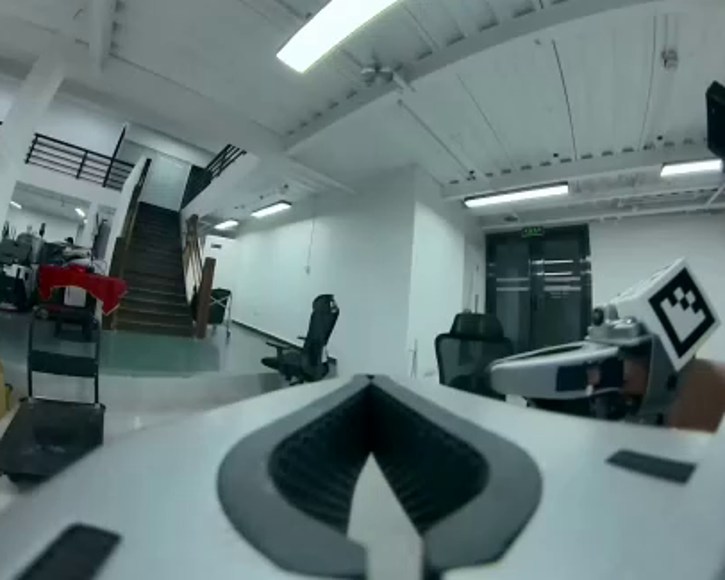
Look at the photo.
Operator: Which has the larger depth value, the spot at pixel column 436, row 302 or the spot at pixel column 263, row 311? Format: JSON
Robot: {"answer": "spot at pixel column 263, row 311"}
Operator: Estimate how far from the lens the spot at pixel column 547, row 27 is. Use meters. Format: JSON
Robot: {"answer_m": 0.87}
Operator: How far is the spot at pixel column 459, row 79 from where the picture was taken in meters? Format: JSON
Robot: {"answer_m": 1.58}
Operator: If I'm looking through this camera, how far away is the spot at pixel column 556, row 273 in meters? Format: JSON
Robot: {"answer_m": 4.03}
